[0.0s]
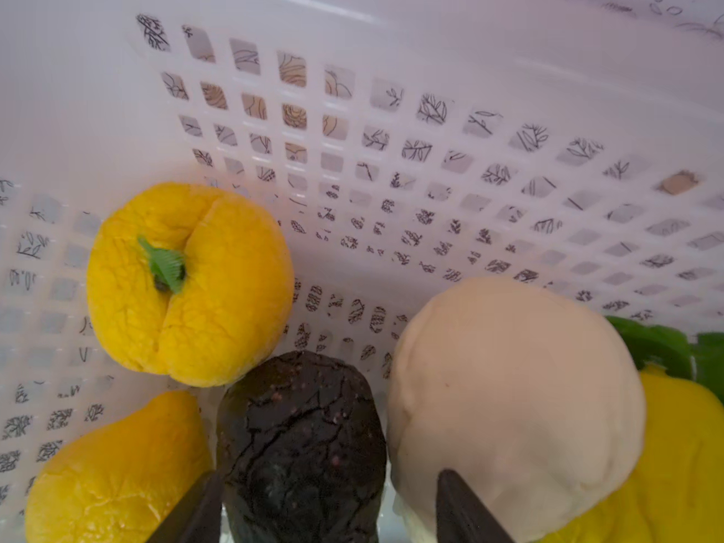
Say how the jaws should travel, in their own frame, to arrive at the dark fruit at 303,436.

left 0.6 cm, then up 0.4 cm, then forward 1.4 cm

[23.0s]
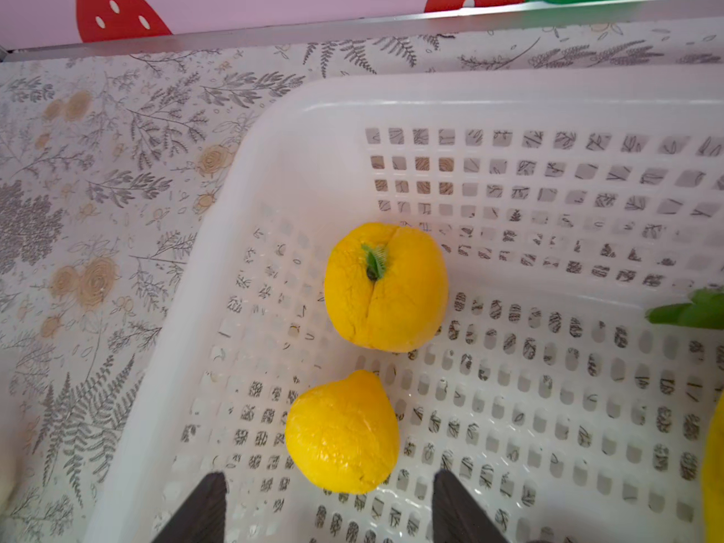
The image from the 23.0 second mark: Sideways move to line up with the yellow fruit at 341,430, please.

right 0.7 cm

